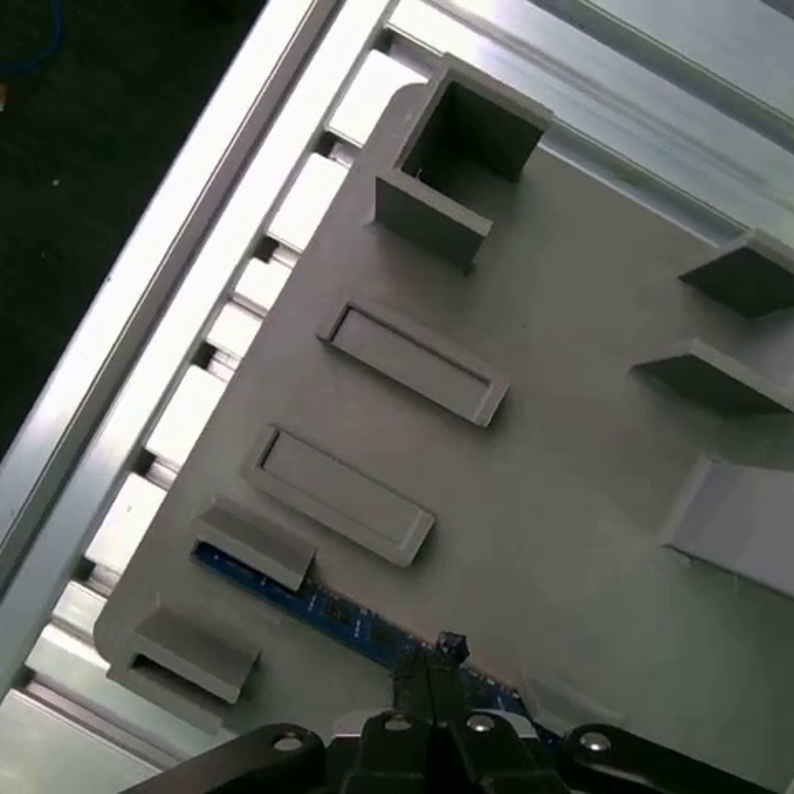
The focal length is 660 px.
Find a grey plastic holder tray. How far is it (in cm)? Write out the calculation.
Pixel: (791, 306)
Endpoints: (708, 405), (788, 249)
Apparent span = √((788 - 708)² + (405 - 249)²) = 175 px
Real span ≈ 4.9 cm
Depth = focal length · real span / apparent span = 660 · 4.9 / 175 = 18.5 cm
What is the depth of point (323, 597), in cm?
19.4
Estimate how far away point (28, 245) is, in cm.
102.2
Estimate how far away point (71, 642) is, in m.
0.209
